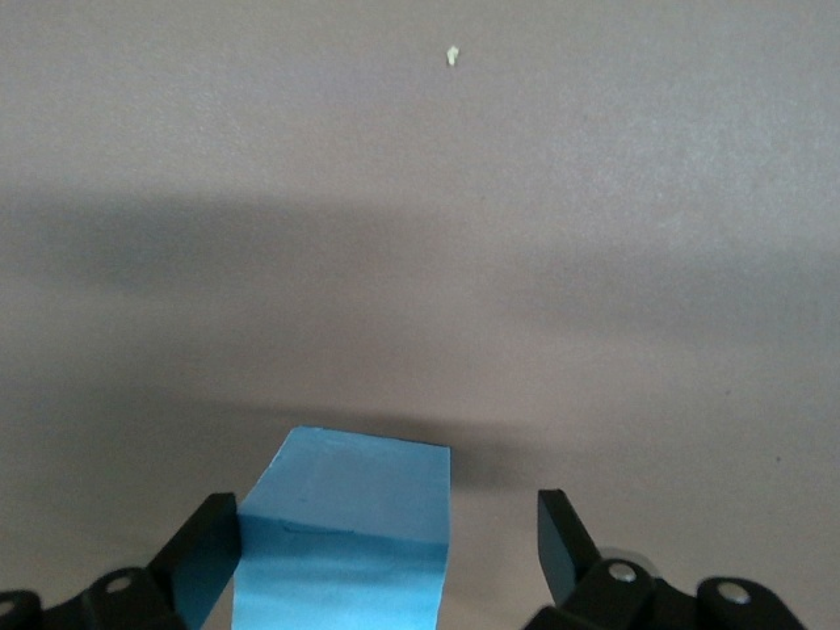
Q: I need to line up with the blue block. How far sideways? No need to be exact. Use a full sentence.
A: Relative to the jaws, the side-to-side position of the blue block is 1 cm left.
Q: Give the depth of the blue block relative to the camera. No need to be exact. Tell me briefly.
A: The camera depth at the blue block is 14 cm.
